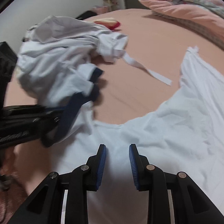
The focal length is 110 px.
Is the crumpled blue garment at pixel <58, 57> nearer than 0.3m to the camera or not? Yes
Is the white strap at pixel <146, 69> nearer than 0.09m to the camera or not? No
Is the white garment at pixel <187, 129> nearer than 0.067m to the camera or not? No
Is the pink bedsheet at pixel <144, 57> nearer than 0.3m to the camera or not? Yes
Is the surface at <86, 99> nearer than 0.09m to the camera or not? No
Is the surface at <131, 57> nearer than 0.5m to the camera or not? Yes
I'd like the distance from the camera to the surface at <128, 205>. 0.093m
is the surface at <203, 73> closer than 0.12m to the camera No
